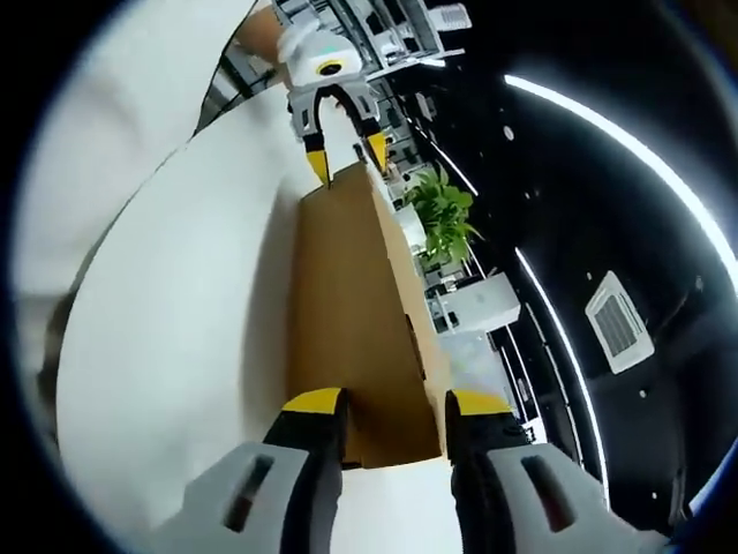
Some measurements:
Q1. Verify: pixel [496, 335] has smaller depth from the camera than pixel [217, 386].
[A] Yes
[B] No
A1. B

Q2. Verify: pixel [577, 157] has smaller depth from the camera than pixel [506, 364].
[A] Yes
[B] No
A2. A

Q3. Verify: pixel [416, 214] has smaller depth from the camera than pixel [539, 144].
[A] Yes
[B] No
A3. A

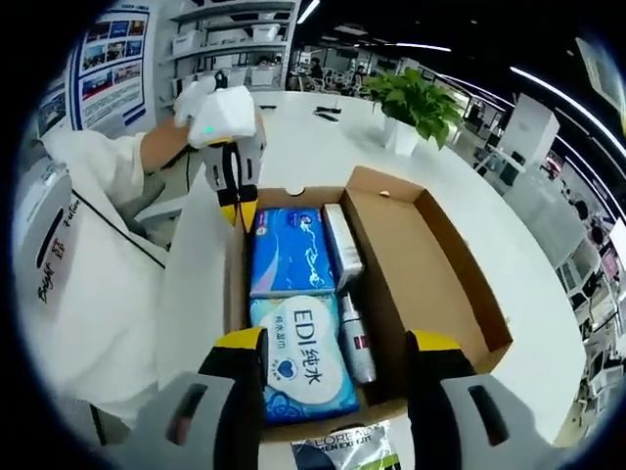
Q4. Verify: pixel [294, 359] has smaller depth from the camera than pixel [293, 211].
[A] No
[B] Yes
A4. B

Q5. Verify: pixel [506, 218] has smaller depth from the camera than pixel [422, 224].
[A] Yes
[B] No
A5. B

Q6. Verify: pixel [440, 327] has smaller depth from the camera than pixel [193, 102].
[A] No
[B] Yes
A6. A

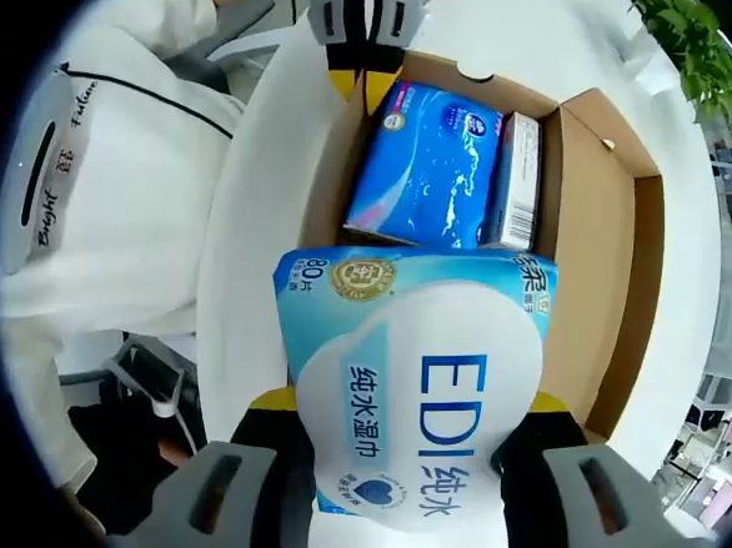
Q7. Verify: pixel [441, 80] has smaller depth from the camera than pixel [429, 308].
[A] Yes
[B] No
A7. B

Q8. Verify: pixel [229, 146] has smaller depth from the camera than pixel [316, 321].
[A] Yes
[B] No
A8. B

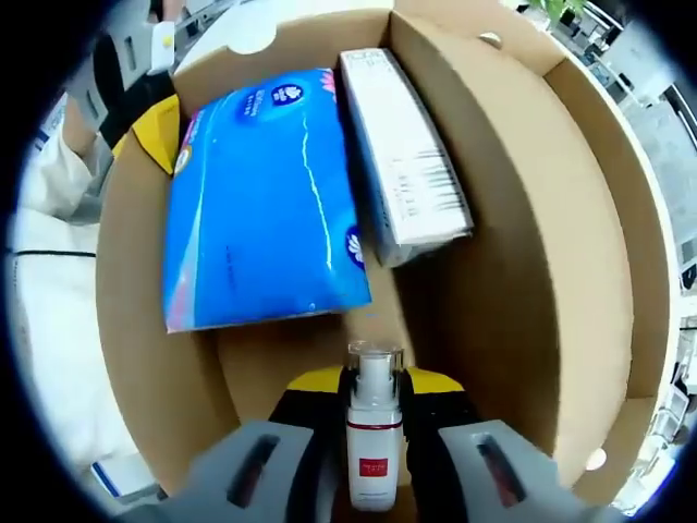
Q9. Verify: pixel [424, 153] has smaller depth from the camera than pixel [277, 330].
[A] Yes
[B] No
A9. A

Q10. Verify: pixel [524, 301] has smaller depth from the camera than pixel [303, 134].
[A] Yes
[B] No
A10. A

